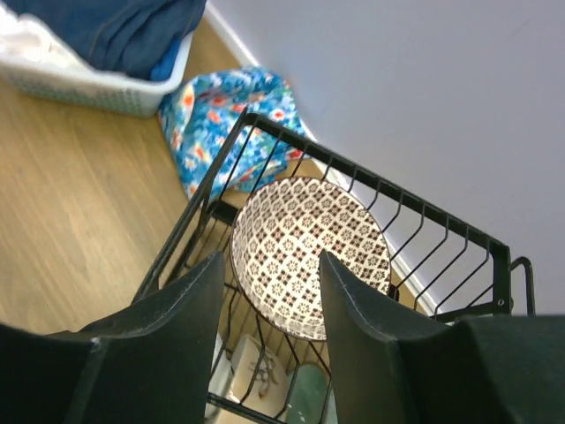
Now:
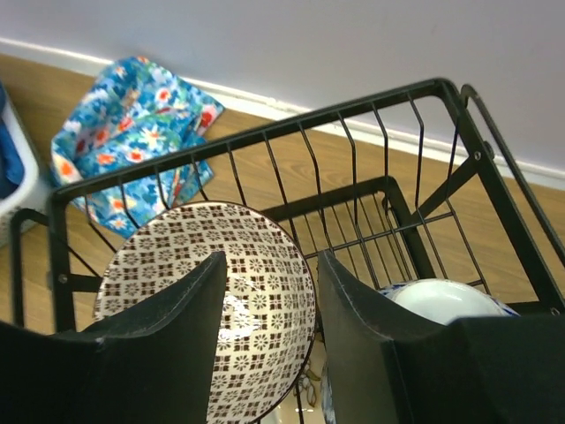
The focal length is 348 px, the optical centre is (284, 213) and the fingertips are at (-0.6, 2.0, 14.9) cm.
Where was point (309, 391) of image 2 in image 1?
[263, 385]
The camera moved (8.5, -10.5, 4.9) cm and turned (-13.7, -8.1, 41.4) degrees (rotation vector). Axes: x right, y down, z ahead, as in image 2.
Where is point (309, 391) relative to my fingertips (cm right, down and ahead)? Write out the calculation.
Same point in image 1: (263, 385)
Lens distortion: small
Without the rotation = (263, 385) rotated by (13.7, 8.1, -41.4) degrees = (393, 256)
Parallax in y = 256 - 391 = -135 px
Pixels from centre = 256 - 213 = 43 px
Depth = (focal length * move down - pixels from centre * move ahead) / parallax = (348 * (-10.5) - 43 * 4.9) / (-135) = (-3654 - 210.7) / (-135) = -3864.7 / (-135) = 28.6 cm
Right of the camera ≈ 2.0 cm
Down from the camera ≈ 14.8 cm
Offset = (right, down, depth) - fingertips = (2.0, 14.8, 28.6) - (-0.6, 2.0, 14.9) = (2.6, 12.8, 13.7) cm
If I closed now, would that point be between the fingertips? no
